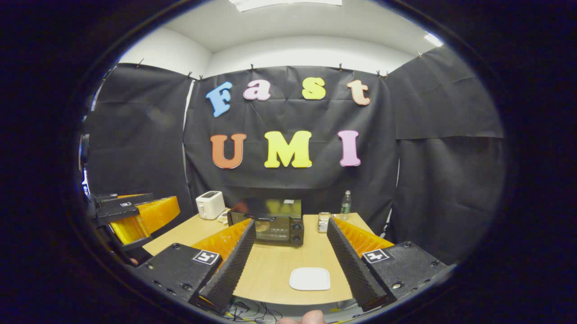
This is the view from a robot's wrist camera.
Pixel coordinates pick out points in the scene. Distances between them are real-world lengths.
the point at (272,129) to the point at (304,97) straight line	0.403 metres
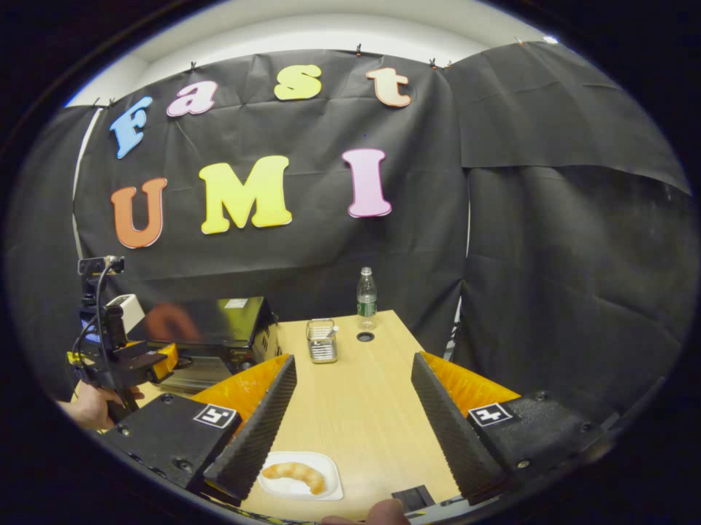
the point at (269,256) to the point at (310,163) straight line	0.424 metres
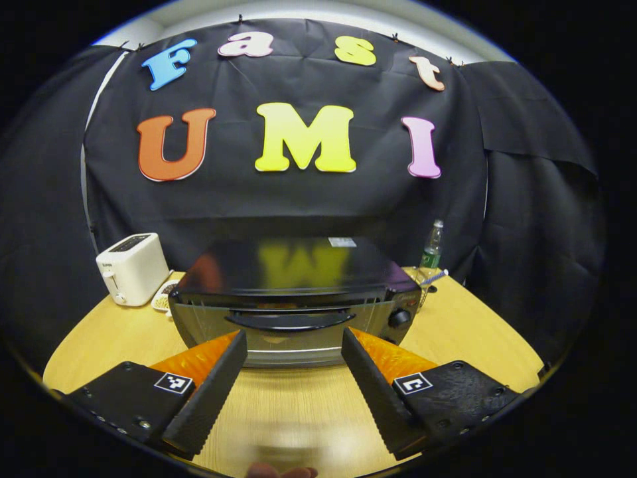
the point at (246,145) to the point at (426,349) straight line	0.744 metres
